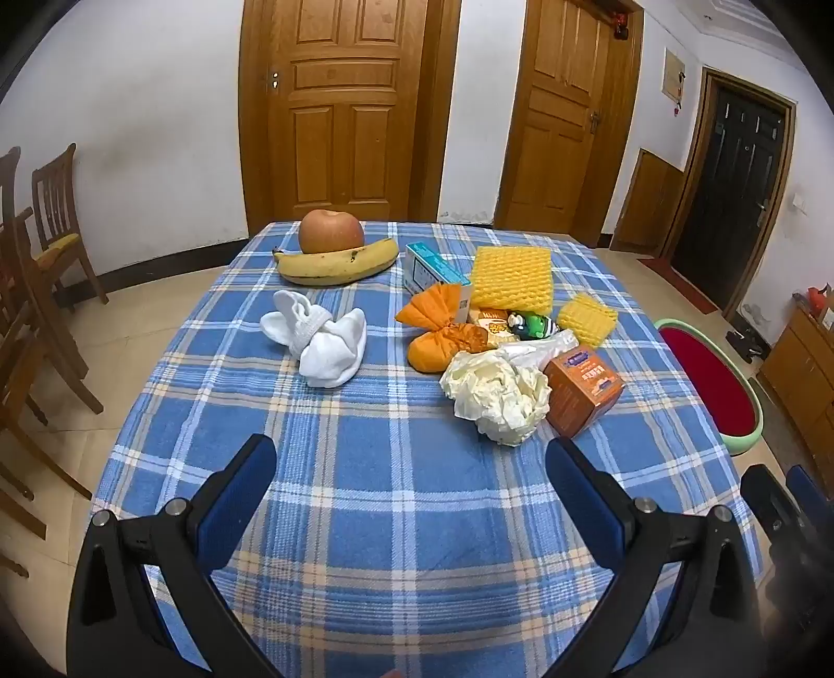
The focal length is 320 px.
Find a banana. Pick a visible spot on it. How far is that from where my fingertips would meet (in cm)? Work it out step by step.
Where the fingertips would meet: at (412, 428), depth ≈ 13.1 cm
Banana: at (328, 269), depth ≈ 31.1 cm
Ahead = object depth − fingertip depth = 31.1 − 13.1 = 18.0 cm
Right of the fingertips ≈ -8.5 cm
Down from the fingertips ≈ -11.1 cm
Distance = √(ahead² + right² + down²) = √(18.0² + (-8.5)² + (-11.1)²) = 22.8 cm
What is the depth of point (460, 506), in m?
0.170
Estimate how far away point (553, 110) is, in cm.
150.1
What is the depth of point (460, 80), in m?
1.138
